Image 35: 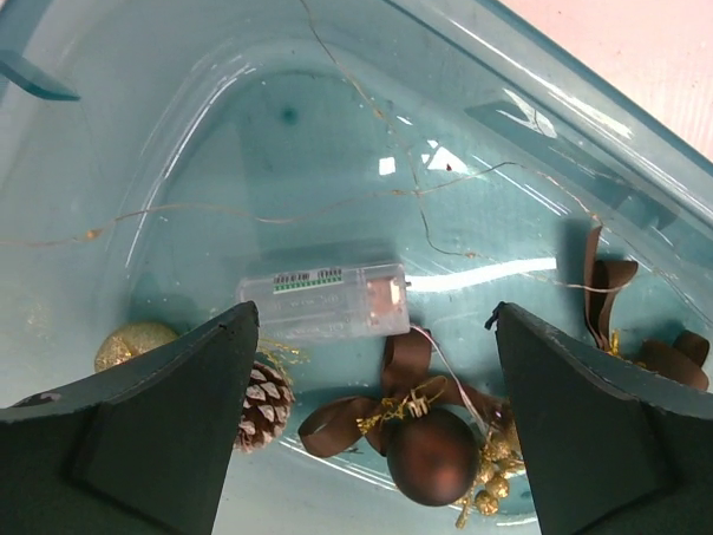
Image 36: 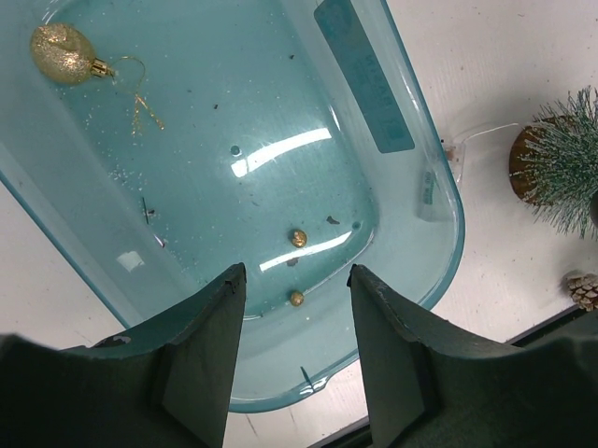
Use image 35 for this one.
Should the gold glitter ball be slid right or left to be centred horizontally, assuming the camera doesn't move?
left
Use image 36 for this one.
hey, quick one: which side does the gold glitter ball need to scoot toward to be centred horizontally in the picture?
right
